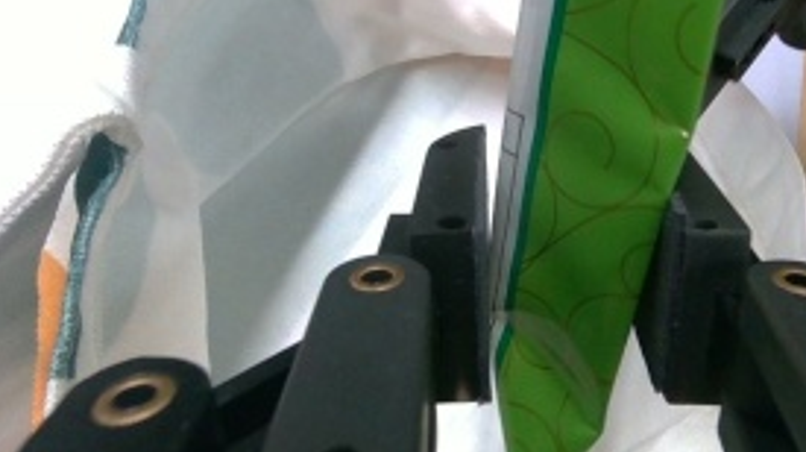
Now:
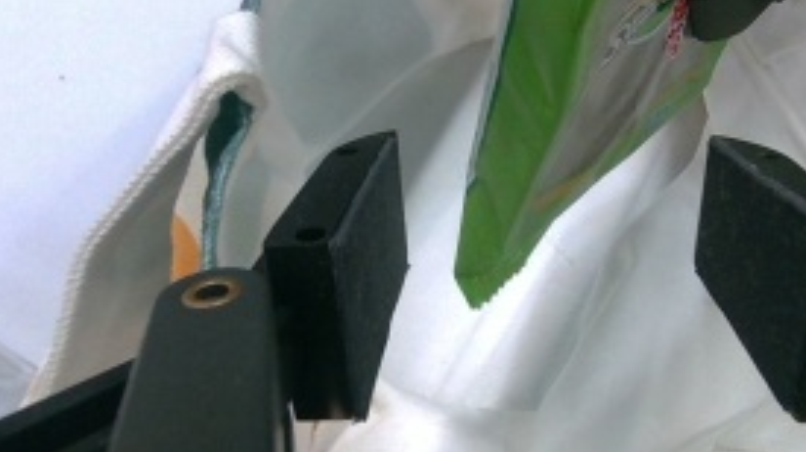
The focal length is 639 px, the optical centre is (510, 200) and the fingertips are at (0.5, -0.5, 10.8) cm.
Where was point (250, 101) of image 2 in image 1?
[123, 143]
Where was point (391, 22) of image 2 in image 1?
[298, 45]
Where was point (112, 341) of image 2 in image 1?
out of view
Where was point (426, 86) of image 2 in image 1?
[337, 112]
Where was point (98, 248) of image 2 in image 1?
out of view
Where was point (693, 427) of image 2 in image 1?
out of view
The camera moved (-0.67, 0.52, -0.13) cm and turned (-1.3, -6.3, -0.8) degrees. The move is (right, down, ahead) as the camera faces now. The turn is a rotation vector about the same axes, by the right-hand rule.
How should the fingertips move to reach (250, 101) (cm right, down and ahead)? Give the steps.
Match in image 1: (123, 143)
Lens distortion: small
Without the rotation = (123, 143) rotated by (1.3, 6.3, 0.8) degrees = (213, 127)
Shift in x = 213 - 250 = -37 px
Pixels from centre = 213 - 510 = -297 px
Depth = (focal length * move right - pixels from centre * move ahead) / shift = (639 * (-0.67) - (-297) * (-0.13)) / (-37) = (-428.13 - 38.61) / (-37) = -466.74 / (-37) = 12.6 cm
Right of the camera = (x - centre x) * depth / focal length = (250 - 510) * 12.6 / 639 = -5.1 cm
Down from the camera = (y - centre y) * depth / focal length = (101 - 200) * 12.6 / 639 = -2.0 cm
From the fingertips = (right, down, depth) - fingertips = (-5.1, -2.0, 12.6) - (0.5, -0.5, 10.8) = (-5.6, -1.5, 1.8) cm
Between the fingers? no
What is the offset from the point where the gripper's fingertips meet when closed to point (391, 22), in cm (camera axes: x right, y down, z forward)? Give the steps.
Match in image 1: (298, 45)
Lens distortion: small
Without the rotation = (298, 45) rotated by (1.3, 6.3, 0.8) degrees = (375, 32)
Shift in x = 375 - 391 = -16 px
Pixels from centre = 375 - 510 = -135 px
Depth = (focal length * move right - pixels from centre * move ahead) / shift = (639 * (-0.67) - (-135) * (-0.13)) / (-16) = (-428.13 - 17.55) / (-16) = -445.68 / (-16) = 27.9 cm
Right of the camera = (x - centre x) * depth / focal length = (391 - 510) * 27.9 / 639 = -5.2 cm
Down from the camera = (y - centre y) * depth / focal length = (22 - 200) * 27.9 / 639 = -7.8 cm
From the fingertips = (right, down, depth) - fingertips = (-5.2, -7.8, 27.9) - (0.5, -0.5, 10.8) = (-5.7, -7.3, 17.1) cm
Between the fingers? no
